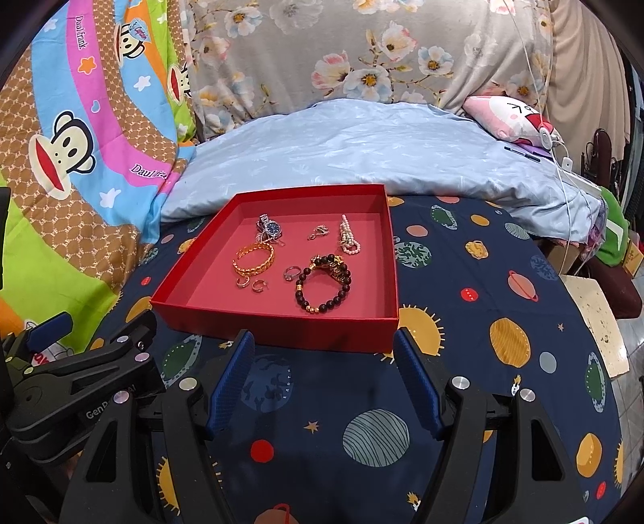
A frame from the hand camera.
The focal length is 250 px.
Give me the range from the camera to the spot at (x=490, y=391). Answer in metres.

Depth: 0.156 m.

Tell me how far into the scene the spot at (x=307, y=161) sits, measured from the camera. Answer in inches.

About 19.3 in from the camera.

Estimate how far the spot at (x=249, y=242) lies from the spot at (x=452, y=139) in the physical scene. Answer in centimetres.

Looks like 66.8 cm.

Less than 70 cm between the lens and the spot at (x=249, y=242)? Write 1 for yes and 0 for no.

1

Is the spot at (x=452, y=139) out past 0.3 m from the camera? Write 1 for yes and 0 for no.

1

